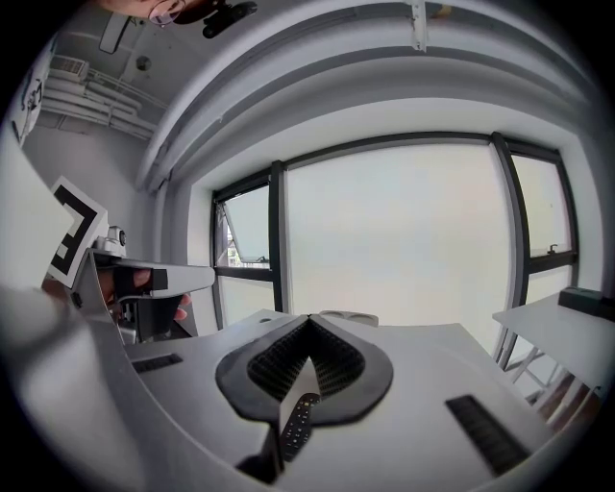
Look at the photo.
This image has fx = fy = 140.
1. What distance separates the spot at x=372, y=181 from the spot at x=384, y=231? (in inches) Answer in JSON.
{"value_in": 12.7}
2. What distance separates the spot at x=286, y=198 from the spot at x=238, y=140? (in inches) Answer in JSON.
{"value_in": 22.6}
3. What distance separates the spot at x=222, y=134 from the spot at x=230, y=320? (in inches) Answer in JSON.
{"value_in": 70.0}
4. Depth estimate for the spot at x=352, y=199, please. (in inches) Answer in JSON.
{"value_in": 34.4}
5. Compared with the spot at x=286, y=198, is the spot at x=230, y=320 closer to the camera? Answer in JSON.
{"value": false}
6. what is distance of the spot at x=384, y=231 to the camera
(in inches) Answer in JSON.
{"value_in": 31.1}
